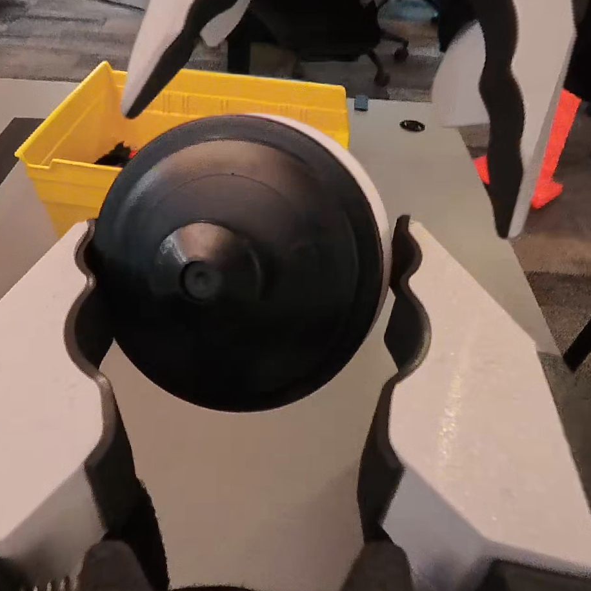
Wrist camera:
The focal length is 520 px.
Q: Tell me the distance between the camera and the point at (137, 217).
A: 4.2 inches
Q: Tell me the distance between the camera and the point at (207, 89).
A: 22.9 inches
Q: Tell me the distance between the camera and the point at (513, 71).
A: 6.2 inches
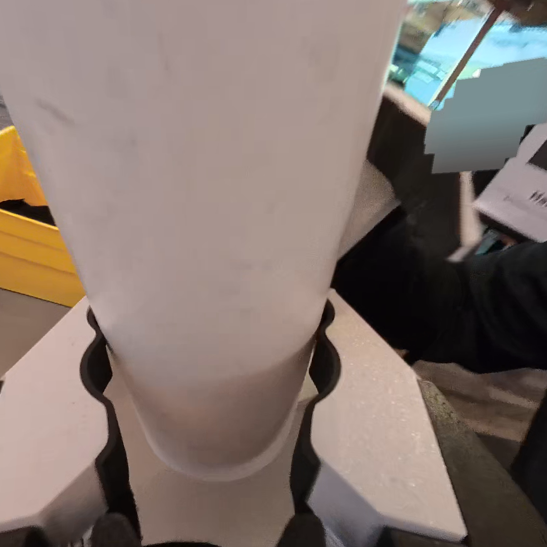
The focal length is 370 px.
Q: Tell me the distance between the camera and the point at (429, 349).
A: 16.7 inches
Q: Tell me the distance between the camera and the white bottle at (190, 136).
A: 2.2 inches
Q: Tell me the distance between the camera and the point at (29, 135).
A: 2.3 inches
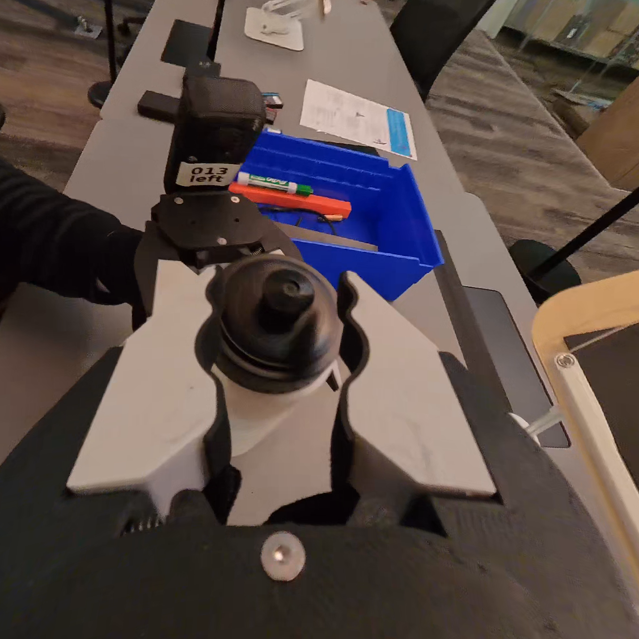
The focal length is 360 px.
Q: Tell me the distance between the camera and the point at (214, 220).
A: 9.3 inches
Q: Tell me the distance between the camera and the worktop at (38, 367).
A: 13.3 inches
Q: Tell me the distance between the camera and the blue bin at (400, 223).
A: 22.5 inches
